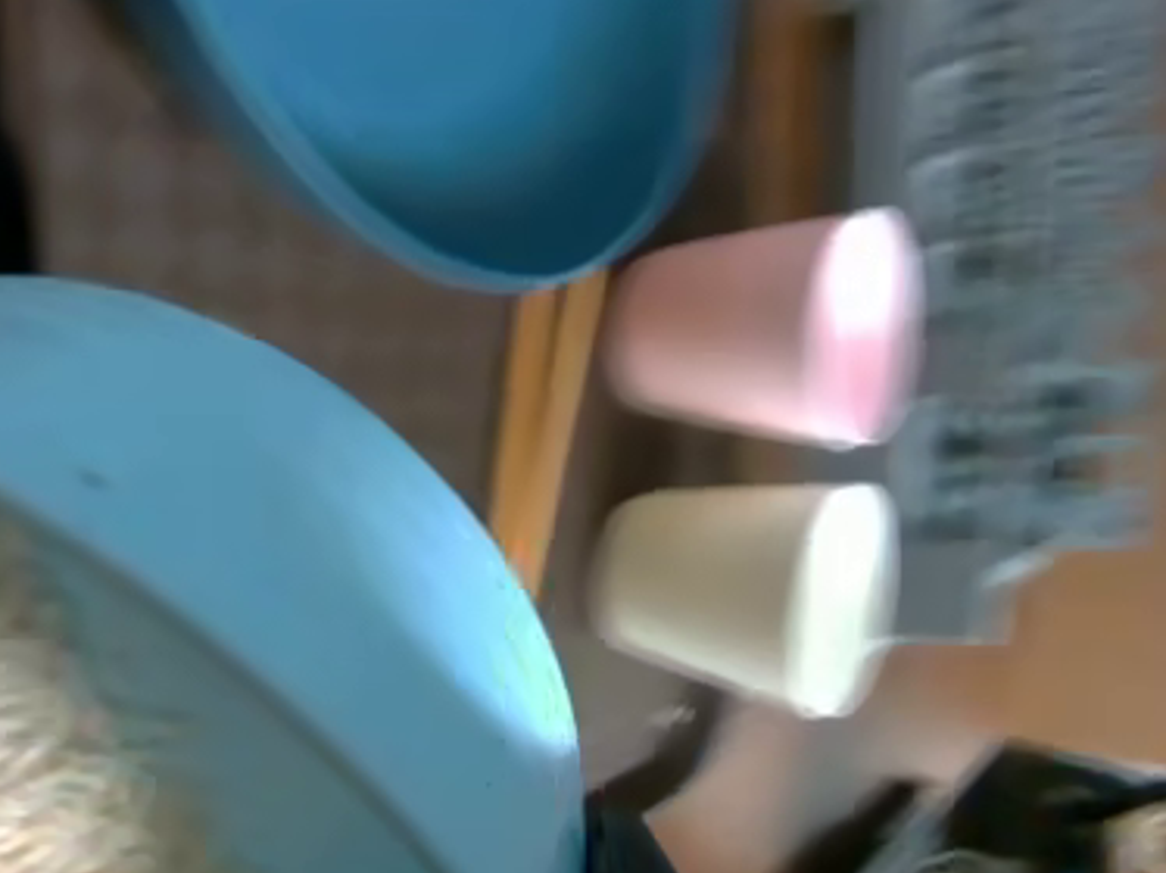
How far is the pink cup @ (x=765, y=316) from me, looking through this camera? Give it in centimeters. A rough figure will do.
Approximately 31 centimeters.
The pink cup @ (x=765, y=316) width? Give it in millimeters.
66 millimeters, roughly.
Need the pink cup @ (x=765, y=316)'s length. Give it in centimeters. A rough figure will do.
I'd guess 11 centimeters.
